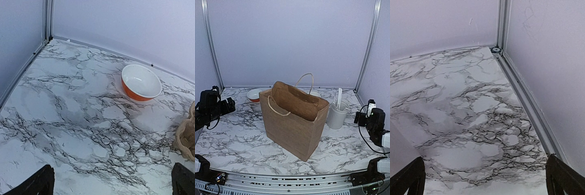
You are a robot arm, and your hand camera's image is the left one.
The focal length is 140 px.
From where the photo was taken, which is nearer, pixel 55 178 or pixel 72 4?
pixel 55 178

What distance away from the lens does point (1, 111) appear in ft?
0.931

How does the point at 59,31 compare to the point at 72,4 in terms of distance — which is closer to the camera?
the point at 72,4

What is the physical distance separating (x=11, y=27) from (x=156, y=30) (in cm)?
45.3

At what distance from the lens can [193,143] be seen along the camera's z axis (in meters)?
0.309

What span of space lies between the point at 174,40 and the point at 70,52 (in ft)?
1.220

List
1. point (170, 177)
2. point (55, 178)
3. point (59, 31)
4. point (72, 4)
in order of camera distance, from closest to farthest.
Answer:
point (55, 178)
point (170, 177)
point (72, 4)
point (59, 31)

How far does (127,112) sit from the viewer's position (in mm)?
349

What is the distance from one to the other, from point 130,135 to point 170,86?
0.262 metres

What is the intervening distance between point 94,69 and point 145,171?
31.0 centimetres

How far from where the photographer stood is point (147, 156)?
0.287 meters

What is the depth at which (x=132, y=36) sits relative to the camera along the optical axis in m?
0.460

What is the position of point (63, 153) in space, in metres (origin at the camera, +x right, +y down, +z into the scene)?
(-0.070, 0.112, 0.261)

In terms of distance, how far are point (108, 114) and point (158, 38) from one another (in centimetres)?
33.4

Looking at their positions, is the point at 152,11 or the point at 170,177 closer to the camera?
the point at 170,177

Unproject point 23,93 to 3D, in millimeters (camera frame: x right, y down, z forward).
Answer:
(-189, -12, 324)

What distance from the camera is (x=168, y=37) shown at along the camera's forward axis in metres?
0.424

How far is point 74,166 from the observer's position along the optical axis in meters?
0.250

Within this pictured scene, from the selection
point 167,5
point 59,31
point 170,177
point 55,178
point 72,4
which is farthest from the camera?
point 59,31

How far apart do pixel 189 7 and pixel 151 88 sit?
12.04 inches

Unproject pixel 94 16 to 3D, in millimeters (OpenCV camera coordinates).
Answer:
(-15, -281, 432)

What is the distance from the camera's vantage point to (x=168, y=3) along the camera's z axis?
336 millimetres

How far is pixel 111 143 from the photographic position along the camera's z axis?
29.4 cm
